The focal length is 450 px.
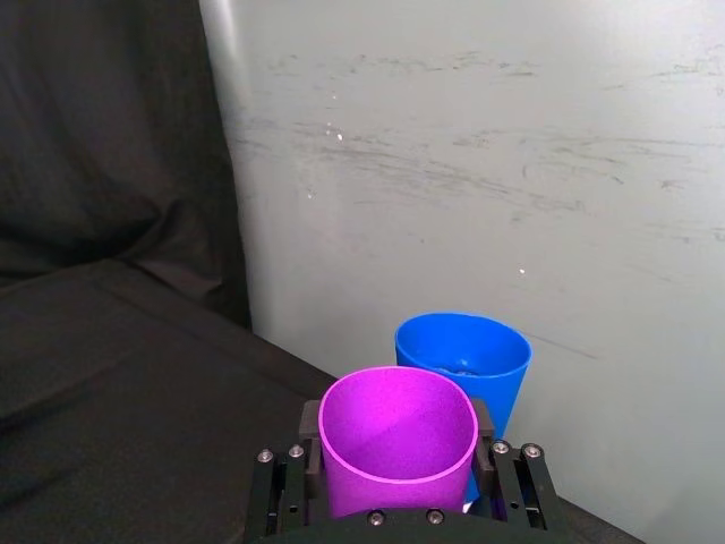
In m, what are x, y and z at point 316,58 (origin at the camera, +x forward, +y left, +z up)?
(0.684, 0.070, 0.330)

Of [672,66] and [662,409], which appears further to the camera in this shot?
[662,409]

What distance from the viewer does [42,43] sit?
22.78 inches

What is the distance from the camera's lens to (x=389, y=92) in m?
0.62

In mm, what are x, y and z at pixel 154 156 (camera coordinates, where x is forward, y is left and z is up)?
(699, 327, 182)

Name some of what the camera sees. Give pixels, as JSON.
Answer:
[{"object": "purple cup", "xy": [397, 436]}]

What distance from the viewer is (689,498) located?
541mm

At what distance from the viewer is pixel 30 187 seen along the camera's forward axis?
0.62 m

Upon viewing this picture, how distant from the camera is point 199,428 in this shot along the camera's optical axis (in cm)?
40.6

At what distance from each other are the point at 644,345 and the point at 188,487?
0.50 meters

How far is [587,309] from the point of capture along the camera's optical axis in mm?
540

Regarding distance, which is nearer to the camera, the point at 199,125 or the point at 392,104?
the point at 392,104

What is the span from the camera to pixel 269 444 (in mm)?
387

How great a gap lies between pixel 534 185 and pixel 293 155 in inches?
17.29

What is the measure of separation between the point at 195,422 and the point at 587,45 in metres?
0.53

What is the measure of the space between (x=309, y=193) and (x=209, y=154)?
0.609 ft

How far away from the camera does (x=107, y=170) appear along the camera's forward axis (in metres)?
0.66

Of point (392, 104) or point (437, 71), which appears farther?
point (392, 104)
